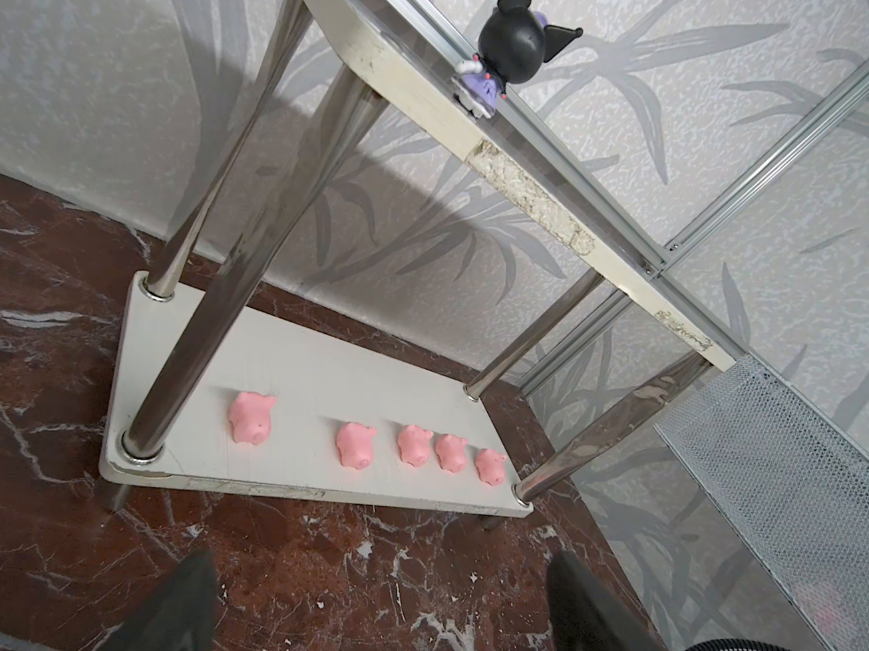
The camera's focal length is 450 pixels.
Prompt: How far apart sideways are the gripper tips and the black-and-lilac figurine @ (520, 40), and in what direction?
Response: 7.3 cm to the right or so.

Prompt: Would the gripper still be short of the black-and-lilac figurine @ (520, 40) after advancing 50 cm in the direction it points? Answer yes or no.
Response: No.

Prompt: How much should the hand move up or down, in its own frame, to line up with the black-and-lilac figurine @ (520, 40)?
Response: Looks like 10.6 cm up.

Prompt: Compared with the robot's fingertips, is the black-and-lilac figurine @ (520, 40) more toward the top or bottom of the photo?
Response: The black-and-lilac figurine @ (520, 40) is closer to the top edge than the robot's fingertips.

